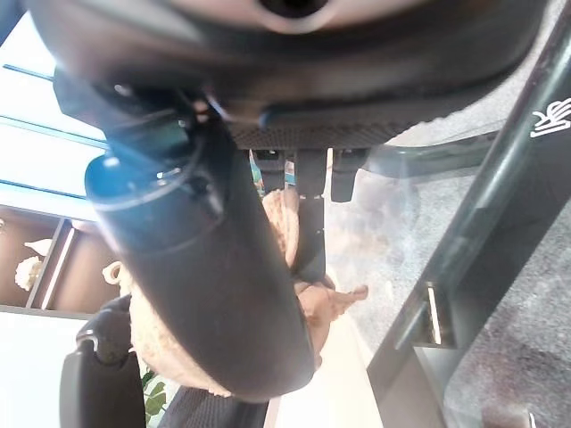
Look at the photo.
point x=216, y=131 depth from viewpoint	6.1 centimeters
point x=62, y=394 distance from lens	14.6 centimeters
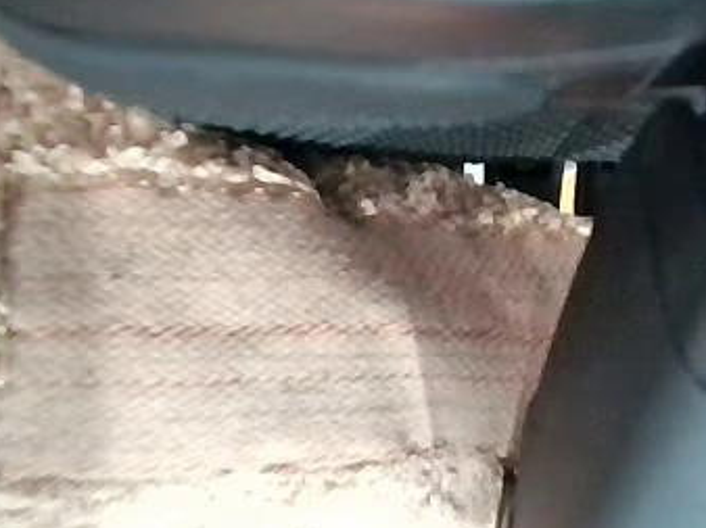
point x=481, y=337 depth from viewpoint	8.6 centimeters
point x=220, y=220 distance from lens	8.0 centimeters
